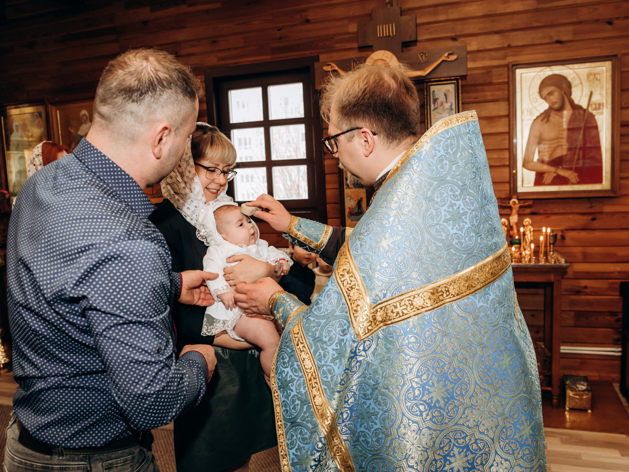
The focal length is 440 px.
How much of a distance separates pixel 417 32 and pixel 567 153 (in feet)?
5.45

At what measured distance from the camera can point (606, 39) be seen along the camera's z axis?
11.6 ft

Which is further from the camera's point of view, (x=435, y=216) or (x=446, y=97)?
(x=446, y=97)

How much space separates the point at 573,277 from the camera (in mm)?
3784

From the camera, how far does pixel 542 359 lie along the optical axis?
3.52 metres

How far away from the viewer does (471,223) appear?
1.22 m

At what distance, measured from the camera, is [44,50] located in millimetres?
5100

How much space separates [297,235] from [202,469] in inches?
41.4

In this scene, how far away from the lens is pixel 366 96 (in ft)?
4.64

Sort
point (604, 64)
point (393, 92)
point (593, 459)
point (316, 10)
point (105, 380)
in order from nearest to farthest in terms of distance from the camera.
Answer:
1. point (105, 380)
2. point (393, 92)
3. point (593, 459)
4. point (604, 64)
5. point (316, 10)

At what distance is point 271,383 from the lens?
1.23 m

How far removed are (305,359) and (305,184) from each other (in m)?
3.41

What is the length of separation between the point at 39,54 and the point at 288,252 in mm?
4595

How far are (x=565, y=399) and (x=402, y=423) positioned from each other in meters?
3.04

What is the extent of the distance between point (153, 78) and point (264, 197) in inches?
41.3

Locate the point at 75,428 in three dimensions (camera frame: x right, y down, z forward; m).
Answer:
(-0.58, 0.47, 1.06)

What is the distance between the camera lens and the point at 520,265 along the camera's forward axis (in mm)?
3251

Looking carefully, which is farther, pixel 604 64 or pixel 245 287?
pixel 604 64

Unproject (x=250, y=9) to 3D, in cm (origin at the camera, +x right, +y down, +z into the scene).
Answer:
(-63, -225, 432)

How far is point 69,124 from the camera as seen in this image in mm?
4982

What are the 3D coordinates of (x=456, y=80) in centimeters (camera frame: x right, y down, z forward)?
(123, -134, 377)

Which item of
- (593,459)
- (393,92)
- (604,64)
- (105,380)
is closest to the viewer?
(105,380)
